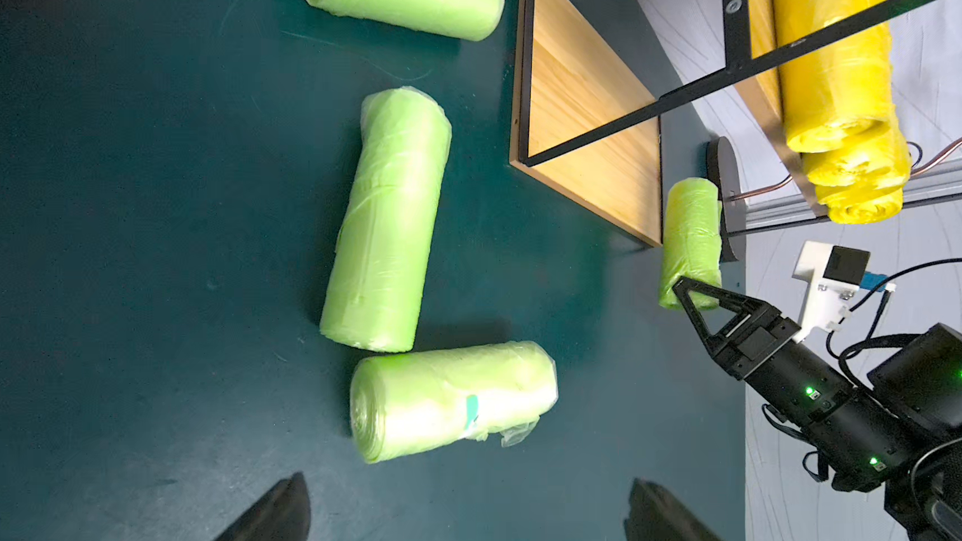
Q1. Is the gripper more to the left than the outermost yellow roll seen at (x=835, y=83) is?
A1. yes

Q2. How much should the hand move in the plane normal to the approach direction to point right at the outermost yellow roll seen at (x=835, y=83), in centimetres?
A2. Go 20.1 centimetres to the right and 9.0 centimetres up.

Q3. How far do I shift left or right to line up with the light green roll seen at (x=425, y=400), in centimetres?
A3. Should be 2.4 centimetres to the left.

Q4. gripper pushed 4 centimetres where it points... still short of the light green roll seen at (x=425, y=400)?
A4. yes

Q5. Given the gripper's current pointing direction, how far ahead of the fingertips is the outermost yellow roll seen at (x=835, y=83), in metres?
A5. Roughly 0.170 metres.

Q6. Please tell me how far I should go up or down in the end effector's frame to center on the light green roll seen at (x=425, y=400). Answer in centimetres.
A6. The gripper's vertical error to the light green roll seen at (x=425, y=400), expressed in its own frame, is 5.2 centimetres down.

